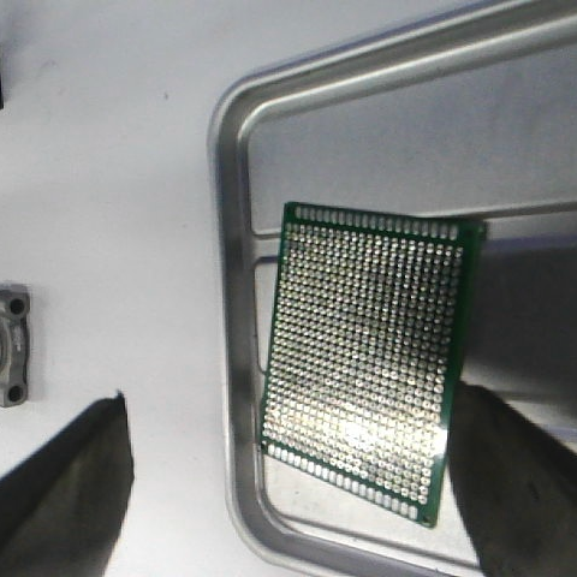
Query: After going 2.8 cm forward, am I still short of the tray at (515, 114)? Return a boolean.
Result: True
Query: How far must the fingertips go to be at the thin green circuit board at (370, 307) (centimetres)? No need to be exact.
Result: 6 cm.
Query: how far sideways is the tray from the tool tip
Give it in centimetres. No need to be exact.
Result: Right 5 cm.
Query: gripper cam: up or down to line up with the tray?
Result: Up.
